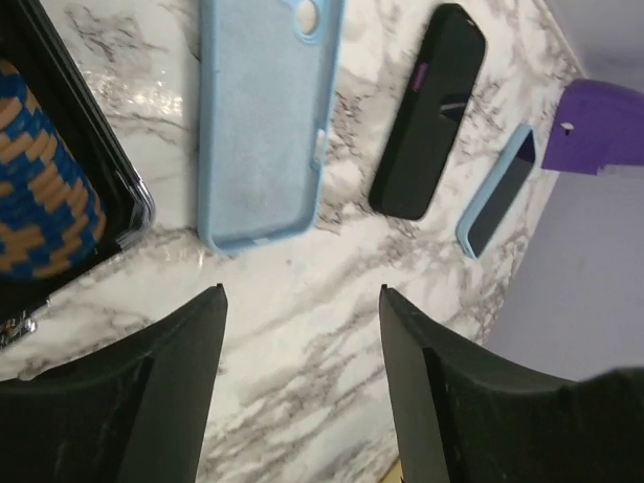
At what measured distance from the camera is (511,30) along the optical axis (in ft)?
1.184

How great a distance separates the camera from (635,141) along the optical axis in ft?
1.571

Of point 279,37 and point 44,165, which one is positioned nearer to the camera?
point 44,165

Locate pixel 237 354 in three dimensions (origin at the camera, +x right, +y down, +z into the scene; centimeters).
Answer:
(-5.5, 7.4, 26.7)

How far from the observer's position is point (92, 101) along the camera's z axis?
124 mm

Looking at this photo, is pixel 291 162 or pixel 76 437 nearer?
pixel 76 437

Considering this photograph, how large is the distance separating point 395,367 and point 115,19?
158 millimetres

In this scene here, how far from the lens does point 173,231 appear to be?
201mm

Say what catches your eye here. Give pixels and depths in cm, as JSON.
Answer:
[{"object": "bench", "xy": [297, 335], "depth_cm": 30.6}, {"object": "case", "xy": [257, 126], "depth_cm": 21.1}]

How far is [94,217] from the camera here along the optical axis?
132 millimetres

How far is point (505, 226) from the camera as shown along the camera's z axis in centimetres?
54.4

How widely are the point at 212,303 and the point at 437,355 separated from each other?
0.236ft

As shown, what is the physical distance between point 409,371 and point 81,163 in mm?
119

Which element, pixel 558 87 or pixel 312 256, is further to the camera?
pixel 558 87

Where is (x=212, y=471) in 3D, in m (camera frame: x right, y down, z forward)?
(-0.080, 0.168, 0.295)

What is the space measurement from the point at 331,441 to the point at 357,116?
0.325 meters

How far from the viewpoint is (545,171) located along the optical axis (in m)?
0.575

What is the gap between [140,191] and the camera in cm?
14.4
